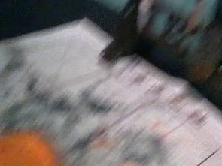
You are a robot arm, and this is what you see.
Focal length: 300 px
I need to know: is pixel (190, 107) over 20 cm from the camera?
(A) Yes (B) No
A
Does pixel (165, 12) appear closer to the camera than pixel (134, 132) in this picture?
(A) Yes (B) No
B
How much extra distance from the camera does pixel (88, 91) have compared with pixel (76, 131)?
(A) 6.1 cm (B) 3.2 cm
A
Please tell me the depth of pixel (142, 153) as seen from the camera.
(A) 61.5 cm (B) 31.2 cm
B
